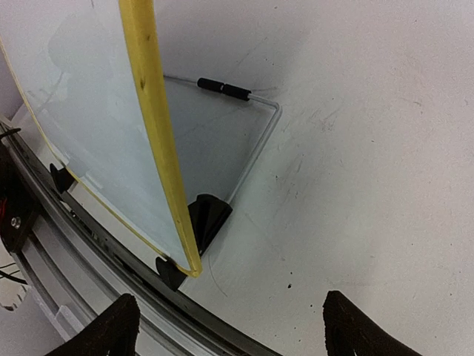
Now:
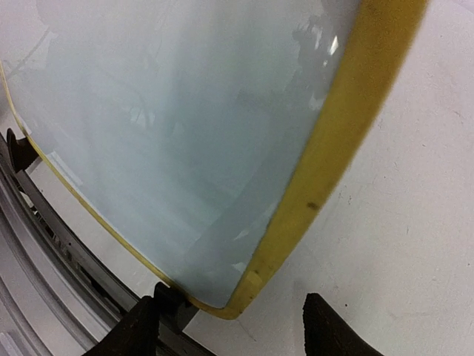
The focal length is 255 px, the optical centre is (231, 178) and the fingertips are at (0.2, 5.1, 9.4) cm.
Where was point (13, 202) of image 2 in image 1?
[59, 211]
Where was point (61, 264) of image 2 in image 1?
[101, 253]
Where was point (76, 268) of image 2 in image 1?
[112, 256]
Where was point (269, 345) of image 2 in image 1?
[237, 300]
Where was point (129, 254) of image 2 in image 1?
[139, 239]
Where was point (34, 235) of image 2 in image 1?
[78, 234]
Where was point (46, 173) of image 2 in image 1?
[83, 192]
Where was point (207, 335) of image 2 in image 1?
[194, 291]
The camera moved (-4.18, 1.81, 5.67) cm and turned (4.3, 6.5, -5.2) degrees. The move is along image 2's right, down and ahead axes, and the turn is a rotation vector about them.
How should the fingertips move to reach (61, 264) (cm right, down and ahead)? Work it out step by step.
Match in image 1: (101, 253)
Lens distortion: too large to triangulate
Depth ≈ 11.9 cm
Right of the camera ≈ -9.7 cm
Down from the camera ≈ 4.9 cm
Offset = (right, down, depth) - fingertips = (-9.7, 4.9, 11.9) - (0.2, 5.1, 9.4) = (-9.9, -0.2, 2.5) cm
Is that point where the fingertips would close? no
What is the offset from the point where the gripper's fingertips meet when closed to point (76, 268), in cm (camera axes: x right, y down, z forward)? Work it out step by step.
Match in image 1: (112, 256)
Lens distortion: too large to triangulate
Depth ≈ 12.1 cm
Right of the camera ≈ -8.8 cm
Down from the camera ≈ 5.1 cm
Offset = (right, down, depth) - fingertips = (-8.8, 5.1, 12.1) - (0.2, 5.1, 9.4) = (-9.0, 0.0, 2.7) cm
Is that point where the fingertips would close? no
